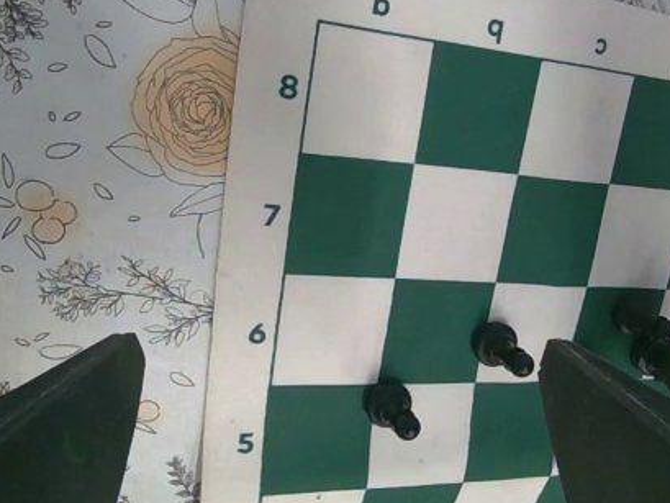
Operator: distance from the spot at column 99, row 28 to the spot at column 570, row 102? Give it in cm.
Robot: approximately 14.4 centimeters
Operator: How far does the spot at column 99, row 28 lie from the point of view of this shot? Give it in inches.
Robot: approximately 7.2 inches
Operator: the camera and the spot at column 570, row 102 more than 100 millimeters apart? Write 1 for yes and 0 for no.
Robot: 1
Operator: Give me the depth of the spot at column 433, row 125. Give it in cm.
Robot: approximately 21.5 centimeters
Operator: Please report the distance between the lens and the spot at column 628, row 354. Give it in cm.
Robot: approximately 26.2 centimeters
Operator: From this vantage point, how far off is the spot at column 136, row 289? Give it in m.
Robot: approximately 0.204 meters
